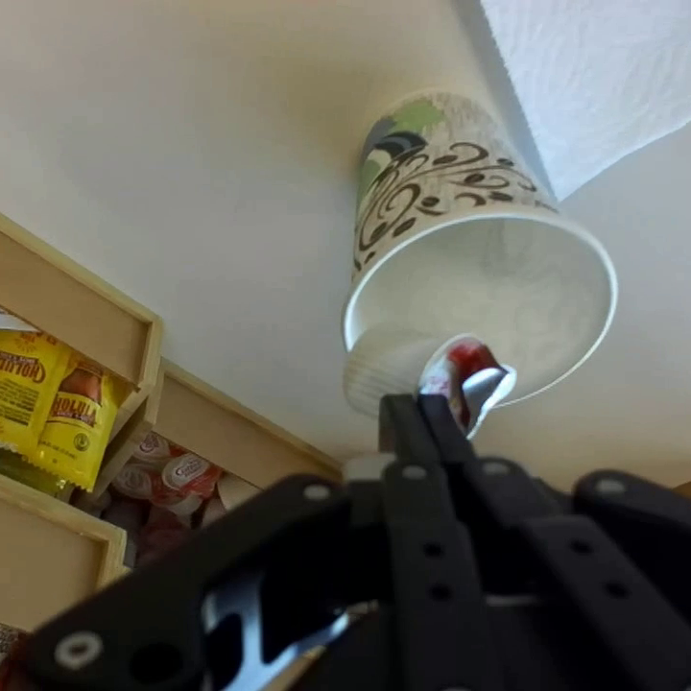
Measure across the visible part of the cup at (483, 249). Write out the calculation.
Physical size ~ 7.5 cm
Edges: (354, 254), (601, 246)
Apparent size = sqrt((601 - 354)**2 + (254 - 246)**2) = 247 px
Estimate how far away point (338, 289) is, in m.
0.375
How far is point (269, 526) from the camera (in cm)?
10.9
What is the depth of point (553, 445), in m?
0.476
